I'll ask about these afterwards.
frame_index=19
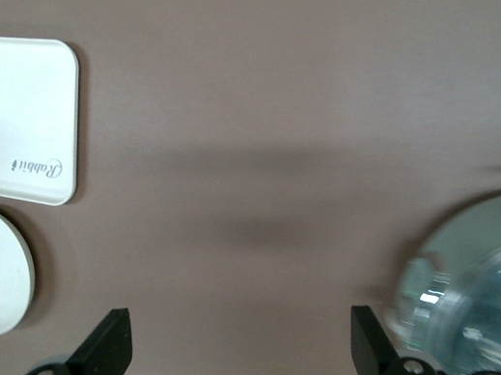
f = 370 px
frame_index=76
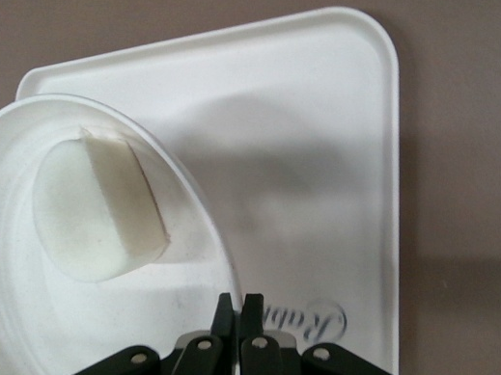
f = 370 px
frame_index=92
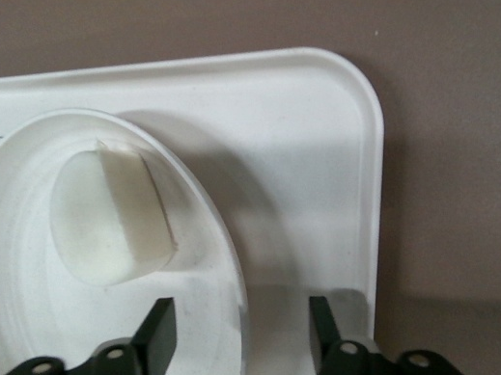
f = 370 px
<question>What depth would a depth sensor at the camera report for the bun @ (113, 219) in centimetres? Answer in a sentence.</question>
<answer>Along the camera's viewing axis, the bun @ (113, 219) is 16.7 cm out.</answer>
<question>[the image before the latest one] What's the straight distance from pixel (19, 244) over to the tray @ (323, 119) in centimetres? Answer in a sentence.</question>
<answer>The tray @ (323, 119) lies at a distance from pixel (19, 244) of about 18.7 cm.</answer>
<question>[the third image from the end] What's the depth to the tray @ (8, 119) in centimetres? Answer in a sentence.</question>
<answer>The depth at the tray @ (8, 119) is 53.8 cm.</answer>
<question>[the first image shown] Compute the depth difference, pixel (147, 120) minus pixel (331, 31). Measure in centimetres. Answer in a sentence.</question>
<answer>The depth of pixel (147, 120) exceeds that of pixel (331, 31) by 8.3 cm.</answer>
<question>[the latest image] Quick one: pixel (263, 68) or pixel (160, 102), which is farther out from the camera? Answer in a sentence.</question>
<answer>Between pixel (160, 102) and pixel (263, 68), the more distant from the lens is pixel (160, 102).</answer>
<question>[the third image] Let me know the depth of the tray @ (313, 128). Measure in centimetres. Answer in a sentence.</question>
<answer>The tray @ (313, 128) lies at roughly 16.0 cm from the camera.</answer>
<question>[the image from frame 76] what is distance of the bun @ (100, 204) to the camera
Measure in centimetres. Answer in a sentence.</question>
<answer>By my estimate, the bun @ (100, 204) is 17.5 cm from the camera.</answer>
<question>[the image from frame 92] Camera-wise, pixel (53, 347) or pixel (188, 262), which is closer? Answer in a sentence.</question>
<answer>In the depth comparison of pixel (53, 347) and pixel (188, 262), the closer one is pixel (188, 262).</answer>
